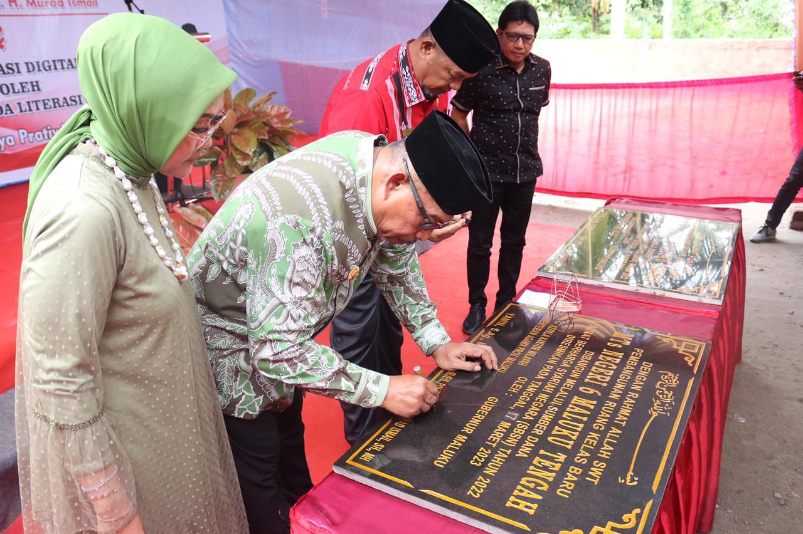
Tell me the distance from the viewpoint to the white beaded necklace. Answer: Its depth is about 1.37m.
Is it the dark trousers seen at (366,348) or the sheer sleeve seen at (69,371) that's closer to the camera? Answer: Pretty sure it's the sheer sleeve.
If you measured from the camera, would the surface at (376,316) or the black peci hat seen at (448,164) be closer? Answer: The black peci hat seen at (448,164) is closest.
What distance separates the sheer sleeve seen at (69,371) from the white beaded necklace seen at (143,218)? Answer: I'd say 0.29m.
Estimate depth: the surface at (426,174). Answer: 1.41m, roughly.
